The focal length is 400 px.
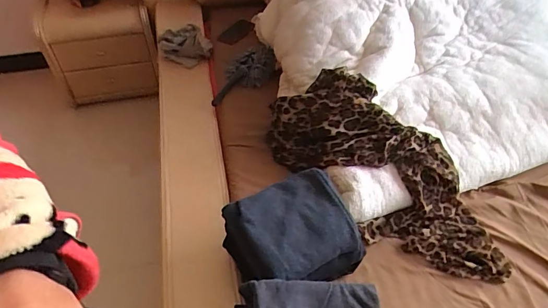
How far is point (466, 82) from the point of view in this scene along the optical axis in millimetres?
1232

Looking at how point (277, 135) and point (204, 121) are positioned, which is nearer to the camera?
point (277, 135)

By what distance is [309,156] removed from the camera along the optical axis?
1.153m

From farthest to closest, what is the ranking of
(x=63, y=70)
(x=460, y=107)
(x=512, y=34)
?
1. (x=63, y=70)
2. (x=512, y=34)
3. (x=460, y=107)

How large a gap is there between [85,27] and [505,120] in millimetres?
1741

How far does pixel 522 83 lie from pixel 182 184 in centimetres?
111.9

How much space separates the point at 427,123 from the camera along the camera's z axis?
1165 millimetres

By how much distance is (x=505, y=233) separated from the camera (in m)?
1.031

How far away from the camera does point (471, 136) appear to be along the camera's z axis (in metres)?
1.147

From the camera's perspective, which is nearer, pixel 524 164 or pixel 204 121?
pixel 524 164

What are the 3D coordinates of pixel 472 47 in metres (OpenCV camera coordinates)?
(0.649, -0.350, 1.313)

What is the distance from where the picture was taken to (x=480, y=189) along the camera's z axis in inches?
45.21

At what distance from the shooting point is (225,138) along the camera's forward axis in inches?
52.64

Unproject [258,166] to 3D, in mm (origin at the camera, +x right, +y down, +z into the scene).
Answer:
(-49, 37, 1223)

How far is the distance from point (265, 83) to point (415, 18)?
0.554 meters

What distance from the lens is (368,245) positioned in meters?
1.014

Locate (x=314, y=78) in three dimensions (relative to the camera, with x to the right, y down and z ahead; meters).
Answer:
(0.126, -0.231, 1.229)

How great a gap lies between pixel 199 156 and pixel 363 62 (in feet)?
1.920

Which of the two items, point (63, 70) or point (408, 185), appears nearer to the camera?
point (408, 185)

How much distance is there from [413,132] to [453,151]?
0.424 feet

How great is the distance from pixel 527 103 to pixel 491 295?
0.589 meters

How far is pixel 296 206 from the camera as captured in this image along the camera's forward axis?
2.901 feet

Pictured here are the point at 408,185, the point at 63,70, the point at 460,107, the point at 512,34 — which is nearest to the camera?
the point at 408,185
